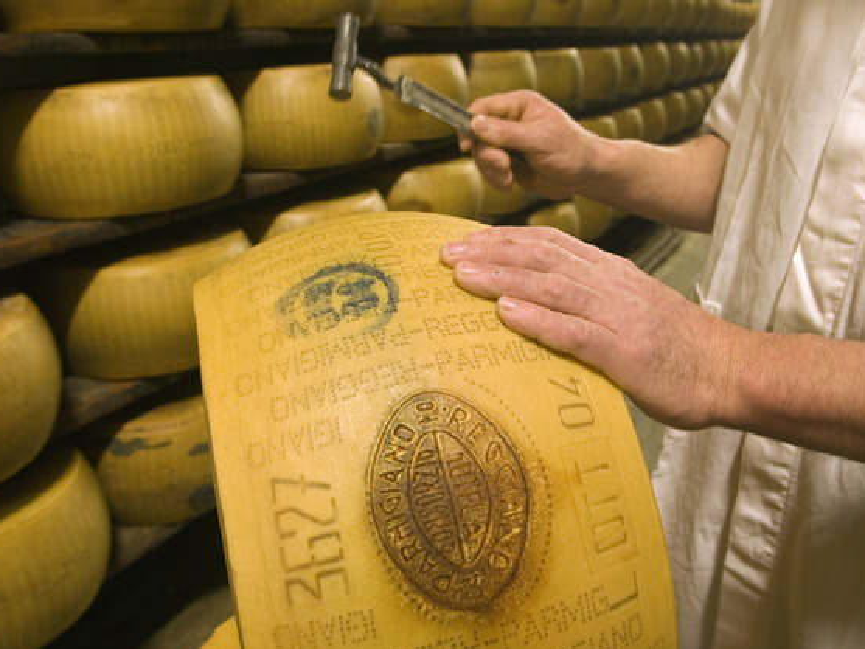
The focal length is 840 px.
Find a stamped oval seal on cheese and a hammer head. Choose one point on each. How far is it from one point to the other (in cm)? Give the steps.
Stamped oval seal on cheese: at (449, 500), depth ≈ 45.7 cm
Hammer head: at (343, 56), depth ≈ 75.5 cm
Gap in the image plane ≈ 35.4 cm
Depth gap = 75.5 − 45.7 = 29.8 cm
Straight-line distance = √(gap in the image plane² + depth gap²) = √(35.4² + 29.8²) = 46.3 cm
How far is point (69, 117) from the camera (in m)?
0.873
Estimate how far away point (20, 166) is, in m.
0.889
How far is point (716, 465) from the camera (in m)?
0.797
